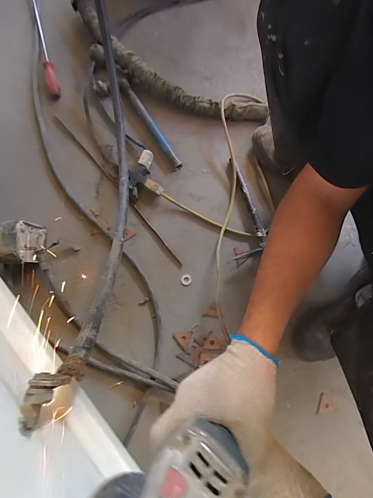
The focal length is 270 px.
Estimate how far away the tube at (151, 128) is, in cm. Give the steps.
Opposite edges: (119, 77), (180, 168)
True size ≈ 28.0 cm
Size in pixels = sqrt((180 - 119)^2 + (168 - 77)^2) = 110 px
Distance = focal length * true size / size in pixels = 270 * 28.0 / 110 = 68.7 cm
